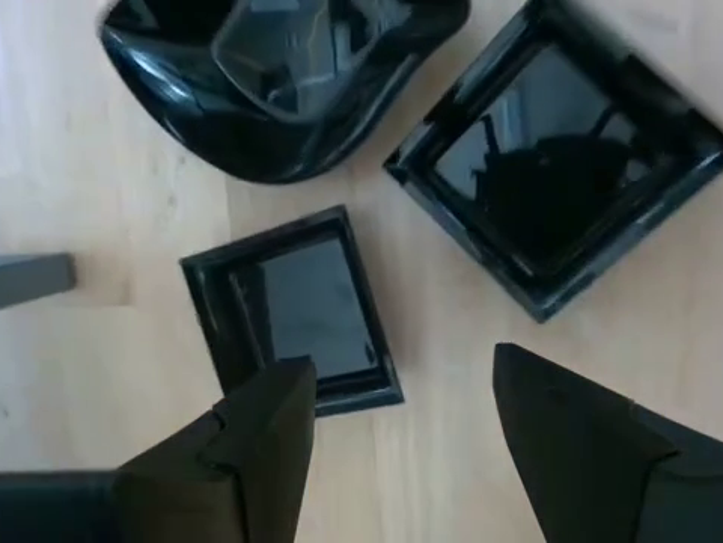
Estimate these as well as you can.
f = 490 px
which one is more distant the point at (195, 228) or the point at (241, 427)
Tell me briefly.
I think the point at (195, 228).
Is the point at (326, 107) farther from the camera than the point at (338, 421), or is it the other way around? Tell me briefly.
Looks like the point at (338, 421).
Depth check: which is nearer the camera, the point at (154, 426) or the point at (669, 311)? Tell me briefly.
Closer: the point at (669, 311)
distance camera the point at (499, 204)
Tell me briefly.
14.8 centimeters.
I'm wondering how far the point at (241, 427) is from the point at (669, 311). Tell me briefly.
Around 12.7 centimeters.
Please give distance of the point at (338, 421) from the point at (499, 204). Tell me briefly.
That's roughly 9.4 centimeters.
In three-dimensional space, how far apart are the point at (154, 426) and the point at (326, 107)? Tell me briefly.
Roughly 14.8 centimeters.
